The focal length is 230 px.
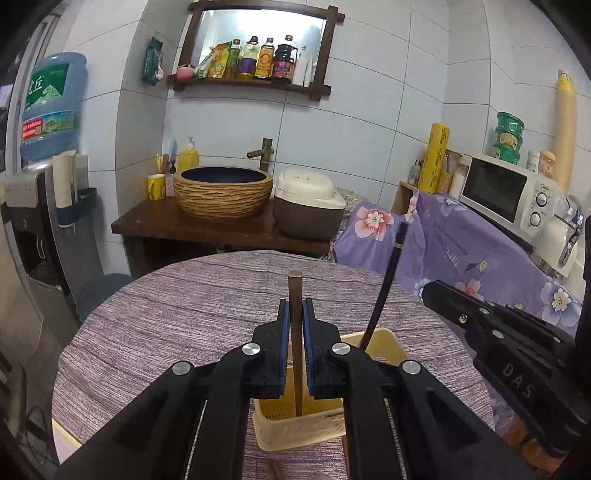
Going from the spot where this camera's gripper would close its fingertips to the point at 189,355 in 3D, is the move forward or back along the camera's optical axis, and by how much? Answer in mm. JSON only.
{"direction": "forward", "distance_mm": 162}

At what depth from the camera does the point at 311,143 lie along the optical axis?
1010mm

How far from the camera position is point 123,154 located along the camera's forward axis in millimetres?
607

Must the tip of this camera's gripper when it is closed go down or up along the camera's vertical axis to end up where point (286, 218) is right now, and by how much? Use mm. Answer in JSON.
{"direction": "up", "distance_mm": 125}

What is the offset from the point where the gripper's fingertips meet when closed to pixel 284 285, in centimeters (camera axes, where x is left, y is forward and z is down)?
(2.5, 36.3, 4.7)

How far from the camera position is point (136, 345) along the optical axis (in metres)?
0.274

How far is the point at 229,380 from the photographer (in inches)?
2.45

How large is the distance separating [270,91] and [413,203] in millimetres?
852

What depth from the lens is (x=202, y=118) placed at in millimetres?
881

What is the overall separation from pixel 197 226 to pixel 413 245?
0.775 meters

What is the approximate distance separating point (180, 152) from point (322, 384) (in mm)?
1162

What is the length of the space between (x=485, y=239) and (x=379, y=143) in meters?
0.722

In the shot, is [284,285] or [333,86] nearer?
[284,285]

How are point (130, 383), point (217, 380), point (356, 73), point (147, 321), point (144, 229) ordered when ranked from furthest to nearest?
point (356, 73), point (144, 229), point (147, 321), point (130, 383), point (217, 380)

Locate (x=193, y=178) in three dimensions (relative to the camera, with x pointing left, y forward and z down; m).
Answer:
(0.415, 0.826, -0.282)

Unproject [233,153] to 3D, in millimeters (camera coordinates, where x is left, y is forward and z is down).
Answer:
(298, 987, -448)

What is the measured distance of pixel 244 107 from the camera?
88.6 cm

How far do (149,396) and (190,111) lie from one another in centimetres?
115.5

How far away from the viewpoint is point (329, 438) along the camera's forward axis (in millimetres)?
212

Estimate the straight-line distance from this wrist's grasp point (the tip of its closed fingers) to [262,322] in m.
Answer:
0.283

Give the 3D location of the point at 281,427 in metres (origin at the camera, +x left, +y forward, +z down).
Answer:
(0.010, 0.123, 0.126)

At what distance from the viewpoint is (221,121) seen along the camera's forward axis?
904 millimetres

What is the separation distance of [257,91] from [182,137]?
0.420 metres

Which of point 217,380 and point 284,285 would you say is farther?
point 284,285

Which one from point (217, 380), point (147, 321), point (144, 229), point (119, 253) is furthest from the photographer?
point (119, 253)

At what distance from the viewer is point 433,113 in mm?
953
